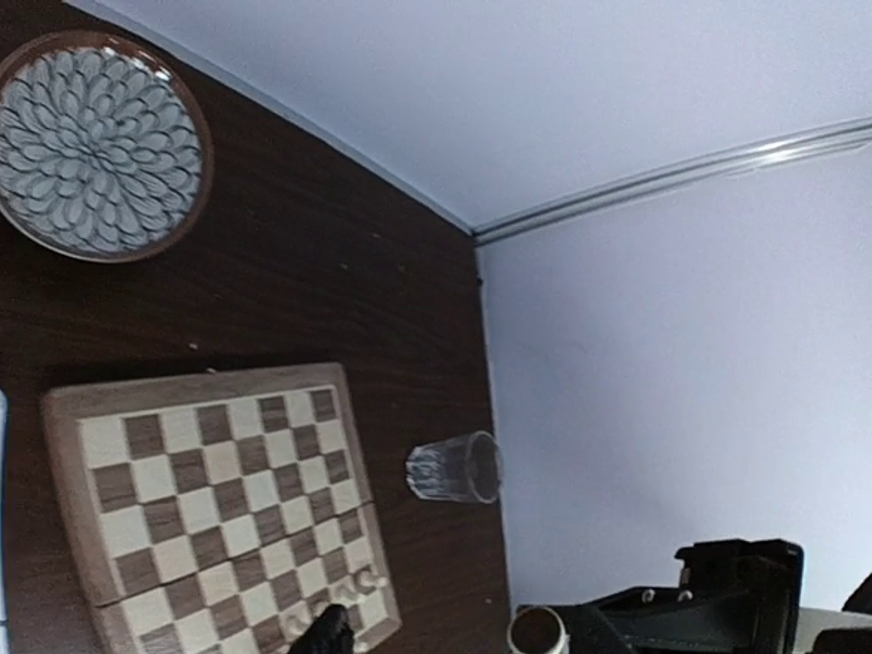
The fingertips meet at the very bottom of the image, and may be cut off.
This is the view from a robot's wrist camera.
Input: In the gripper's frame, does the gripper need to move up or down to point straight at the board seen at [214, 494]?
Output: It's down.
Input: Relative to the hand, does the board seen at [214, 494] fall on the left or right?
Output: Left, that's it.
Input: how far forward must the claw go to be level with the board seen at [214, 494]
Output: That'd be 20.6 centimeters.
